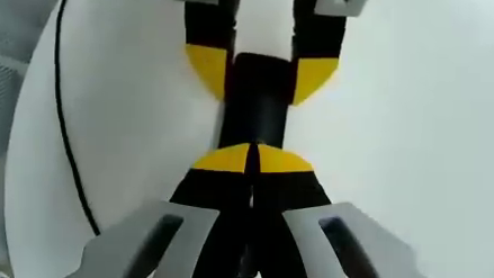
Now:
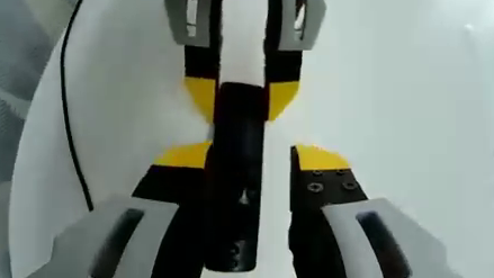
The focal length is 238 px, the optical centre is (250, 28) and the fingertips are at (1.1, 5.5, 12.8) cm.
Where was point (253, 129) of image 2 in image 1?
[273, 112]
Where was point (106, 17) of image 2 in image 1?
out of view
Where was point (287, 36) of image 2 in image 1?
out of view
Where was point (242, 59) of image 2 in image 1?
[264, 31]
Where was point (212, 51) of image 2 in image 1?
[222, 10]
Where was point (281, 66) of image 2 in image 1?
[317, 38]
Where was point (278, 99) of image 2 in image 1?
[308, 79]
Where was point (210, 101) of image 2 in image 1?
[220, 76]
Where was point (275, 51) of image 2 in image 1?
[309, 15]
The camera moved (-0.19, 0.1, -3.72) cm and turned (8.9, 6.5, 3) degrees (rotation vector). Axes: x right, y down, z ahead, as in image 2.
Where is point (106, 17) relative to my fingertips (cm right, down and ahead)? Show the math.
Same point in image 1: out of view, so can't triangulate
Estimated depth: about 21.2 cm
Right of the camera: about -14.8 cm
Down from the camera: about -1.2 cm
From the fingertips = (right, down, depth) - fingertips = (-14.8, -1.2, 21.2) - (1.1, 5.5, 12.8) = (-15.9, -6.7, 8.4) cm
Is that point where the fingertips would close? no
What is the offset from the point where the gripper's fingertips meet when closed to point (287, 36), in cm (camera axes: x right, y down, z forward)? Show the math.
Same point in image 1: out of view, so can't triangulate
Estimated depth: about 13.7 cm
Right of the camera = (x - centre x) * depth / focal length = (287 - 250) * 13.7 / 238 = 2.1 cm
Down from the camera = (y - centre y) * depth / focal length = (36 - 28) * 13.7 / 238 = 0.5 cm
From the fingertips = (right, down, depth) - fingertips = (2.1, 0.5, 13.7) - (1.1, 5.5, 12.8) = (1.0, -5.0, 0.9) cm
Is that point where the fingertips would close? no
